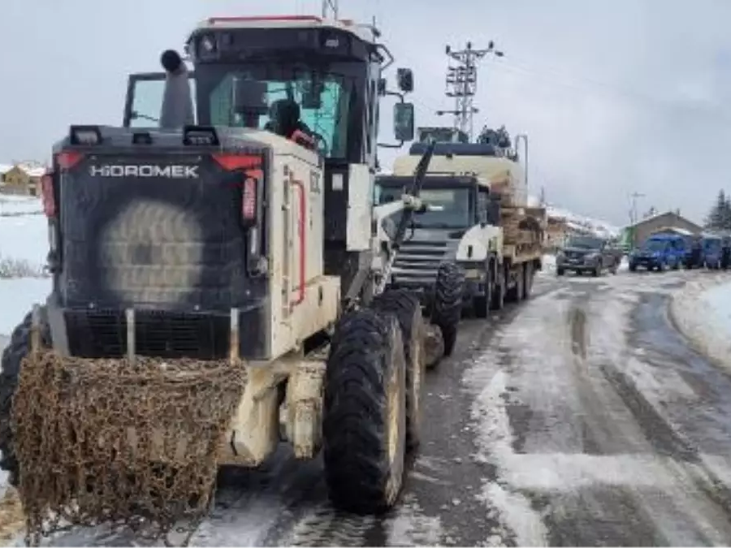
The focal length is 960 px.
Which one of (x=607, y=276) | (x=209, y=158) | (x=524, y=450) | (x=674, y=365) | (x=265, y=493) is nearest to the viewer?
(x=209, y=158)

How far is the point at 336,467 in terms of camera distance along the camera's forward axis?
18.4 ft

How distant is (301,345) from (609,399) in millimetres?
5096

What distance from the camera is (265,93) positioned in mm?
6770

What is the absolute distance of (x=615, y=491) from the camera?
662 cm

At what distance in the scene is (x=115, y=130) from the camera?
5241 mm

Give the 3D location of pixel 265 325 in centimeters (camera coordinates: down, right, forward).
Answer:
(28, -54, 517)

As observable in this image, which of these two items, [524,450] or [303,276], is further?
[524,450]

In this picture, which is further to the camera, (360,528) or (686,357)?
(686,357)

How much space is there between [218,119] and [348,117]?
958 millimetres

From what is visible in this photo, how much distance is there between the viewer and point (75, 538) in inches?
207

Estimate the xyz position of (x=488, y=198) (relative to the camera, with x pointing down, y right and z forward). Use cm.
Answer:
(-147, 240, 1858)

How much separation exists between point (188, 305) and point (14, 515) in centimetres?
170

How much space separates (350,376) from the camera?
5.53 m

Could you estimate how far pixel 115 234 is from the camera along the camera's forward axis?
519 centimetres

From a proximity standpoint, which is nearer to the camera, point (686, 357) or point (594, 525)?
point (594, 525)

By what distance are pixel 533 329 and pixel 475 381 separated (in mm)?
5752

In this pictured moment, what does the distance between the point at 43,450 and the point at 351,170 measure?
9.68ft

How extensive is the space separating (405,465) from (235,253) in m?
2.74

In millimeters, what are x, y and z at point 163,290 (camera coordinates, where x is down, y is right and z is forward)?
(87, -1088, 5184)

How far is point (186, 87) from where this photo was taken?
21.1 ft

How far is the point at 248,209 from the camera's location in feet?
16.6

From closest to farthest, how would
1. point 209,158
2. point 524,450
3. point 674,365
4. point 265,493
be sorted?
point 209,158
point 265,493
point 524,450
point 674,365
